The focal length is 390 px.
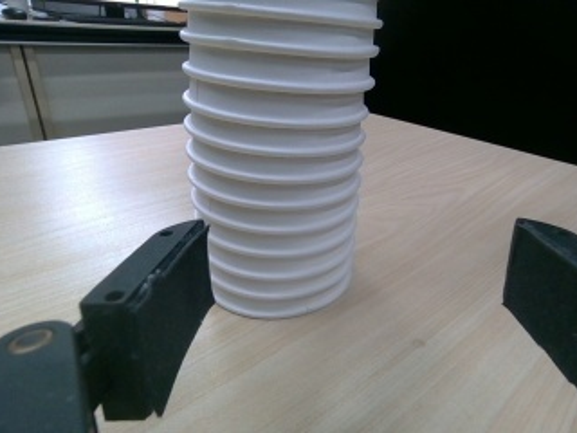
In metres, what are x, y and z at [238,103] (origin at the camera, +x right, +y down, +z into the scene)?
(-0.019, -0.044, 0.156)

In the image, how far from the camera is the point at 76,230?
27.6 centimetres

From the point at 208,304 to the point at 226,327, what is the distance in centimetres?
9.5

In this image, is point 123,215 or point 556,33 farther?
point 556,33

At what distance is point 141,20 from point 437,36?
1.308 m

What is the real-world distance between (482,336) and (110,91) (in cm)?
161.7

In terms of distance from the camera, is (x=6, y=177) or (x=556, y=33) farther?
(x=556, y=33)

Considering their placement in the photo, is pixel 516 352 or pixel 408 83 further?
pixel 408 83

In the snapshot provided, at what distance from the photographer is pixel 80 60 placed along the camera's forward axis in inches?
56.04

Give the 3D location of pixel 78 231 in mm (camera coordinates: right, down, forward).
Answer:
(-141, 10, 275)

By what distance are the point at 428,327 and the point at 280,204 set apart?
98mm

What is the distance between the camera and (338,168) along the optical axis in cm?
17.5

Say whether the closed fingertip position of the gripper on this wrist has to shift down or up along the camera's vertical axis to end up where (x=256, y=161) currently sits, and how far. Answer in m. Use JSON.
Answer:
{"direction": "up", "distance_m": 0.030}

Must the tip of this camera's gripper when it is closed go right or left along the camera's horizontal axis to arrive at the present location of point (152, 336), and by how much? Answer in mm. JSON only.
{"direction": "left", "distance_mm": 43}

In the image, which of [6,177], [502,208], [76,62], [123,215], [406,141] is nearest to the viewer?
[123,215]

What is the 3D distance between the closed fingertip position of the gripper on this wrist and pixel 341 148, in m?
0.069

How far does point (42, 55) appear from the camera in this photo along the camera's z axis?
1.352m

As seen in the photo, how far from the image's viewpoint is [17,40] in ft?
4.236

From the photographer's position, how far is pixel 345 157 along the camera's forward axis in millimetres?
177

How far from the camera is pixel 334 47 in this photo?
14.7 cm

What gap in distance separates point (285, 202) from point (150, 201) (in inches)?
7.30

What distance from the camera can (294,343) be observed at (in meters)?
0.182

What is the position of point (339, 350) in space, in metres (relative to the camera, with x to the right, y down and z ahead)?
(0.024, 0.062, 0.179)

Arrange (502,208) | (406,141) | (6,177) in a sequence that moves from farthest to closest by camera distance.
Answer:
(406,141) > (6,177) > (502,208)

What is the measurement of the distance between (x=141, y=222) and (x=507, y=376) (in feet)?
0.801

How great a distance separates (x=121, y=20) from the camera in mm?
1506

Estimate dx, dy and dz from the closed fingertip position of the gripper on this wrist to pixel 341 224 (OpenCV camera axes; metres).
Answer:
(0.008, -0.004, 0.080)
